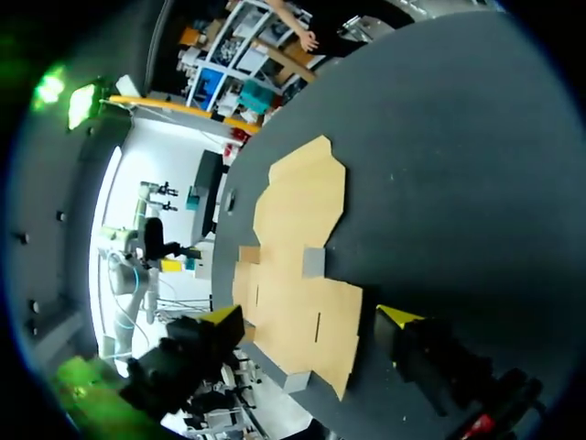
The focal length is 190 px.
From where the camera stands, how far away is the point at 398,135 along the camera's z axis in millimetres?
183

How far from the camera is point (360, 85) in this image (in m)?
0.239

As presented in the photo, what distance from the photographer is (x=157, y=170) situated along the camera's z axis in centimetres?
236.9

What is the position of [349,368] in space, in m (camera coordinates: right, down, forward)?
(0.050, 0.156, 0.182)

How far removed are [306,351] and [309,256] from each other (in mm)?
145

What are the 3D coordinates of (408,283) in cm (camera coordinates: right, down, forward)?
(9.5, 4.5, 15.7)

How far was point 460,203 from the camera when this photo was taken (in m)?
0.127

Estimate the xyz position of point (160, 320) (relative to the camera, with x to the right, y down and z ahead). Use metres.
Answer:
(-1.390, 0.803, 1.298)

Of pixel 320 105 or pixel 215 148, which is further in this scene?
pixel 215 148

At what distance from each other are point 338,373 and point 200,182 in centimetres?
148.0

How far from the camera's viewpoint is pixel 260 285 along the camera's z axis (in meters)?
0.382

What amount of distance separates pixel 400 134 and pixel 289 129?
0.968 feet

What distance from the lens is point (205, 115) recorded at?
76.4 centimetres

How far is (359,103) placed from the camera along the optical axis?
0.778ft

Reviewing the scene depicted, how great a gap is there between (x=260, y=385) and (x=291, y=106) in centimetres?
264.7

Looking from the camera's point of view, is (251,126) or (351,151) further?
(251,126)

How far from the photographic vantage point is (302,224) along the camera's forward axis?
0.979 feet

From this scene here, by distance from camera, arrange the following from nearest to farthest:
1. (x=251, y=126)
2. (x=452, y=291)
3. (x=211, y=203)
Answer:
(x=452, y=291) → (x=251, y=126) → (x=211, y=203)

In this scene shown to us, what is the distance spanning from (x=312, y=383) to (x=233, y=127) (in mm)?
3943

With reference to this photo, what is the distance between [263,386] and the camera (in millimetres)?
1755

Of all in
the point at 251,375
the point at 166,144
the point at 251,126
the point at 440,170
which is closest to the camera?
the point at 440,170

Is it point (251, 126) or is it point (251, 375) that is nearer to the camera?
point (251, 126)

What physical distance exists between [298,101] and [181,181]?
122.82 inches
